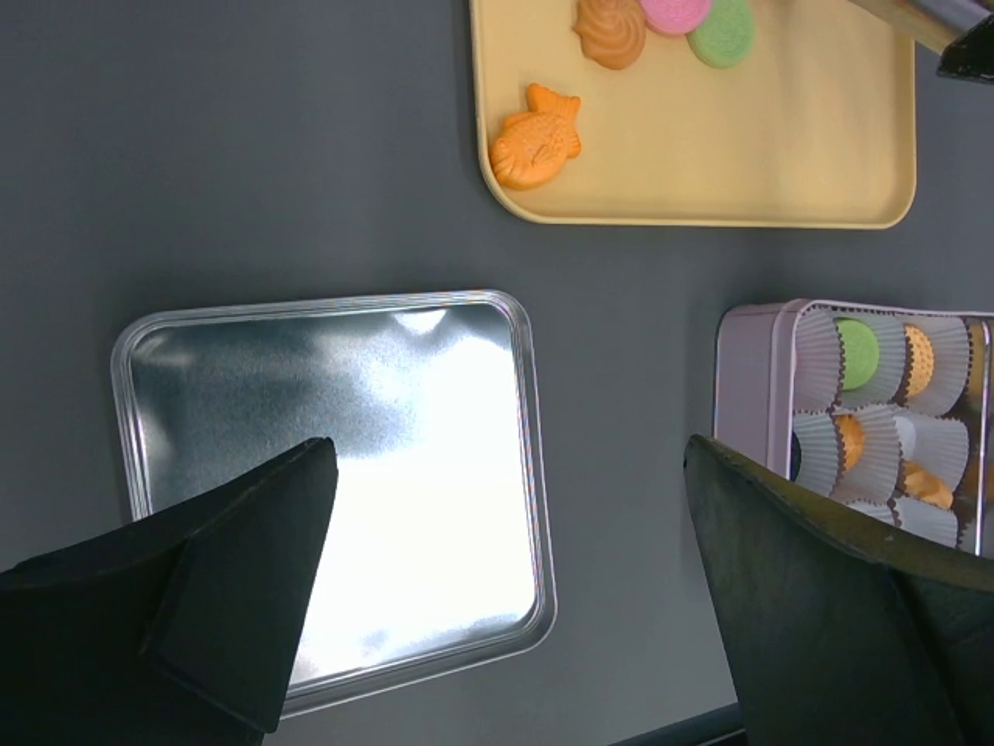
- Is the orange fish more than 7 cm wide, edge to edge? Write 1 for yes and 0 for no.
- 0
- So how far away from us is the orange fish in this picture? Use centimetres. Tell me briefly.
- Roughly 29.4 cm from the viewpoint.
